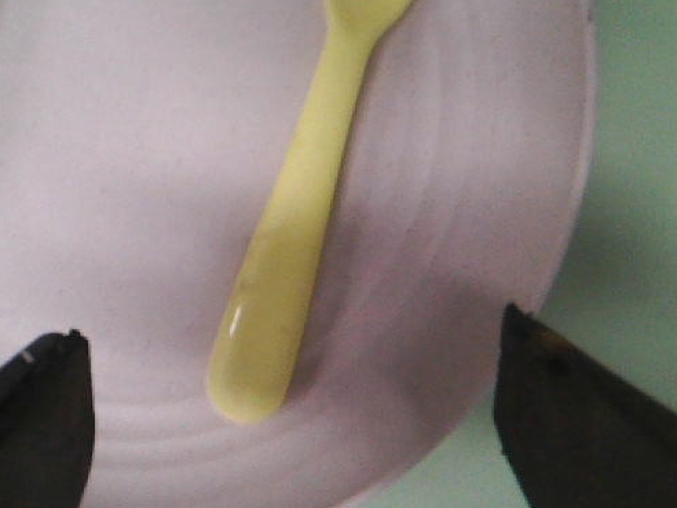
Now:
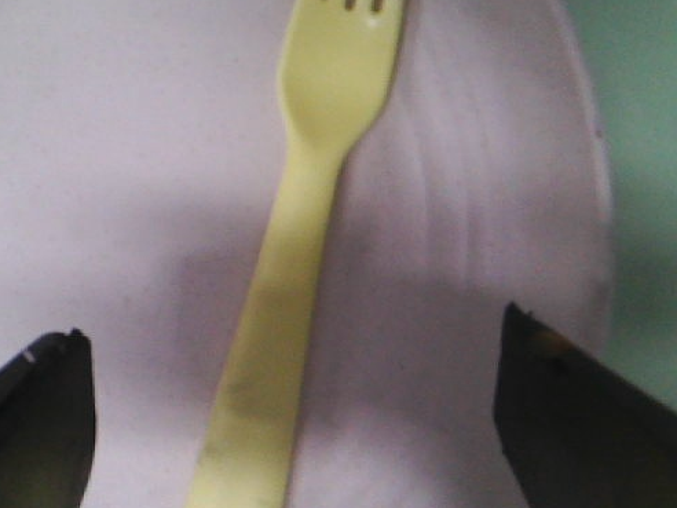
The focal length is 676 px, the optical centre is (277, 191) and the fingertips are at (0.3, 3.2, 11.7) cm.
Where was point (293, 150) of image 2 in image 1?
[331, 33]
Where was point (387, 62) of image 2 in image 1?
out of view
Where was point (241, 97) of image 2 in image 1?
out of view
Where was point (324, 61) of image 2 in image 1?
out of view
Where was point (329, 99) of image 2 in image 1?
out of view
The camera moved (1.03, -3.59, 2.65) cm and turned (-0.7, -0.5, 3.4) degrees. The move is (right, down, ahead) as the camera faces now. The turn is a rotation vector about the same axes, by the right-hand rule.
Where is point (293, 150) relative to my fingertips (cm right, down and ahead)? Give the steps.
Match in image 1: (331, 33)
Lens distortion: small
Corrected for the turn = (331, 33) rotated by (0.7, 0.5, -3.4) degrees = (327, 21)
Disparity in y = 21 − 150 = -129 px
Pixels from centre = 21 − 191 = -170 px
Depth = (focal length × move down − pixels from centre × move ahead) / disparity = (676 × (-3.59) − (-170) × 2.65) / (-129) = (-2426.84 − (-450.5)) / (-129) = -1976.34 / (-129) = 15.3 cm
Right of the camera = (x − centre x) × depth / focal length = (293 − 277) × 15.3 / 676 = 0.4 cm
Down from the camera = (y − centre y) × depth / focal length = (150 − 191) × 15.3 / 676 = -0.9 cm
From the fingertips = (right, down, depth) − fingertips = (0.4, -0.9, 15.3) − (0.3, 3.2, 11.7) = (0.1, -4.1, 3.6) cm
Would the fingertips close on that exact spot? no
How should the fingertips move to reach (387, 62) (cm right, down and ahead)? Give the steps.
Match in image 1: out of view, so can't triangulate
Depth by eye ≈ 15.5 cm
Right of the camera = (x − centre x) × depth / focal length = (387 − 277) × 15.5 / 676 = 2.5 cm
Down from the camera = (y − centre y) × depth / focal length = (62 − 191) × 15.5 / 676 = -3.0 cm
From the fingertips = (right, down, depth) − fingertips = (2.5, -3.0, 15.5) − (0.3, 3.2, 11.7) = (2.2, -6.2, 3.8) cm
Would the fingertips close on that exact spot? no
